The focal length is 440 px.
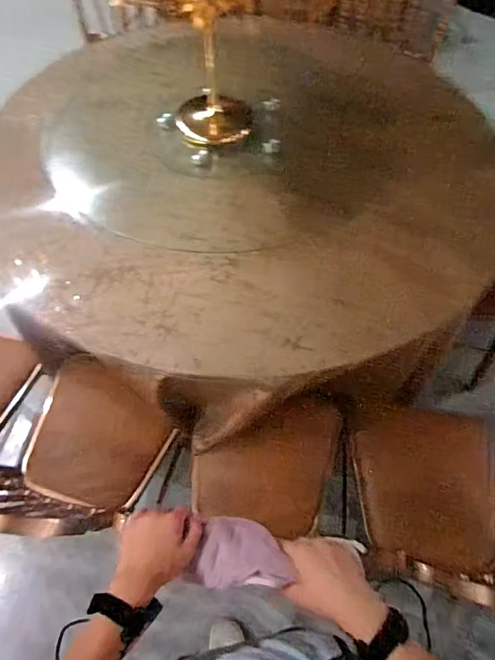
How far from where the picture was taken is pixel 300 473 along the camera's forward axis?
1125 millimetres

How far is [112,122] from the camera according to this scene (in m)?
1.362

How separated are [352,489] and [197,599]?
1.794 ft

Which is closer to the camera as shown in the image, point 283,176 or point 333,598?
point 333,598

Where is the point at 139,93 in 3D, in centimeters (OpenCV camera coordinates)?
(-35.1, -76.7, 142.5)

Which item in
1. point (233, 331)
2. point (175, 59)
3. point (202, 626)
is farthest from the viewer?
point (175, 59)

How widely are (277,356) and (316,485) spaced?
0.392 metres

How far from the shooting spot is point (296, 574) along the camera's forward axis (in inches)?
21.44

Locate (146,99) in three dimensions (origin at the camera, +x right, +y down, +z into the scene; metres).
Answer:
(-0.325, -0.744, 1.418)

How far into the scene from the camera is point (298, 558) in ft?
1.848

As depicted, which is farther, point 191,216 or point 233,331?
point 191,216

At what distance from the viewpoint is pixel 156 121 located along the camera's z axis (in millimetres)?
1320

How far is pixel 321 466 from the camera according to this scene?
1118mm

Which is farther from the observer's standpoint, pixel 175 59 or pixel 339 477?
pixel 175 59

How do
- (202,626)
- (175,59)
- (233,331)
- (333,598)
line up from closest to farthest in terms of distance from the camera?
1. (333,598)
2. (233,331)
3. (202,626)
4. (175,59)

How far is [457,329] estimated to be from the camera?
1161 millimetres

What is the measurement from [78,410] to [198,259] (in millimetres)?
502

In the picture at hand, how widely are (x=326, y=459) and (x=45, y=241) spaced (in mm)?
914

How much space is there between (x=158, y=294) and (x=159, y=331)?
10.3 centimetres

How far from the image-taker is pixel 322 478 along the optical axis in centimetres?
111.8

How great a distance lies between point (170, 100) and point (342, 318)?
3.177 feet

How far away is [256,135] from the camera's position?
1286mm

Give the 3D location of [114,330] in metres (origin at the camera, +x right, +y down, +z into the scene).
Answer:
(-0.287, 0.001, 0.950)
